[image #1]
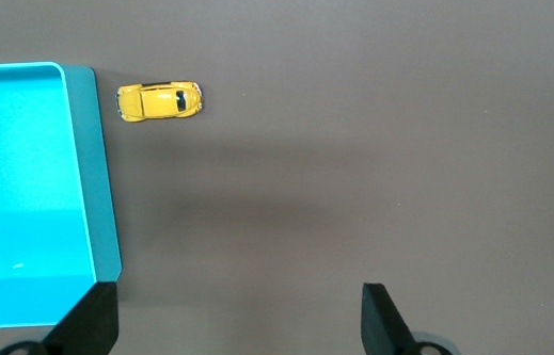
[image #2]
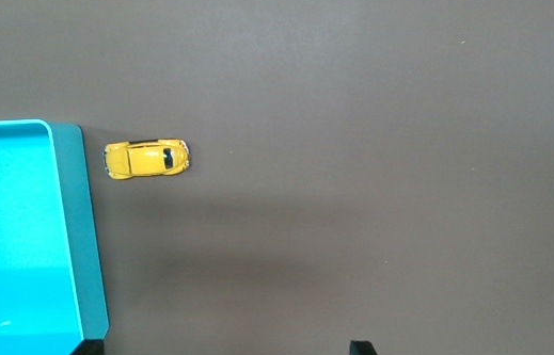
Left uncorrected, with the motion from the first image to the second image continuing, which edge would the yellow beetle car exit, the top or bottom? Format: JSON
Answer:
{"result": "bottom"}
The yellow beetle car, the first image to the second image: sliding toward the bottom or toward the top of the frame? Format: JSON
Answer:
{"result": "toward the bottom"}
